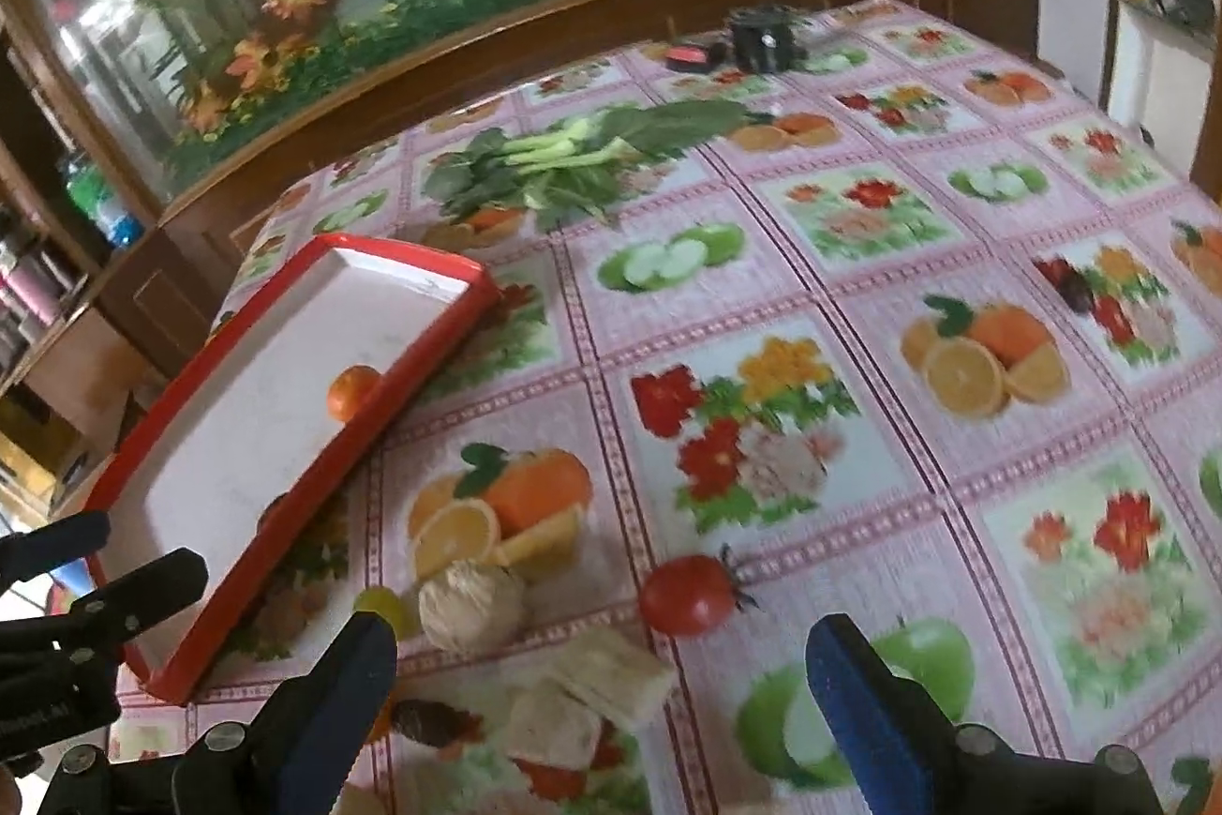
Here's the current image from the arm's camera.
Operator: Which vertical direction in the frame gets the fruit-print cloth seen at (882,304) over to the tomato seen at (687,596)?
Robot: down
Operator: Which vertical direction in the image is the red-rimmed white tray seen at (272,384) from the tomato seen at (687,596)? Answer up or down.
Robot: up
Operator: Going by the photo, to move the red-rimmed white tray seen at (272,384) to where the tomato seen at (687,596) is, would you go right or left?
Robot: right
